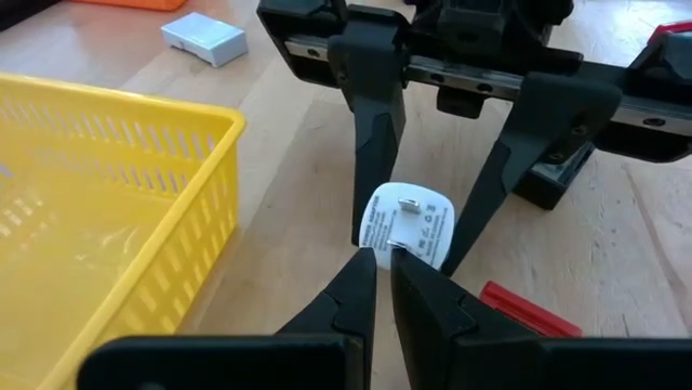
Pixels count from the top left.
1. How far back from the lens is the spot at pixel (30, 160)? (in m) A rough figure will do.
0.18 metres
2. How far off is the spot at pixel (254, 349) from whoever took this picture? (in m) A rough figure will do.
0.04 metres
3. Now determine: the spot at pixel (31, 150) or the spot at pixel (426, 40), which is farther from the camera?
The spot at pixel (31, 150)
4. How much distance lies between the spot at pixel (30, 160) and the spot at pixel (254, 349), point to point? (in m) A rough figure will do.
0.22 metres
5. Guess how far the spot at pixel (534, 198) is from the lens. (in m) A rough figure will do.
0.17 metres
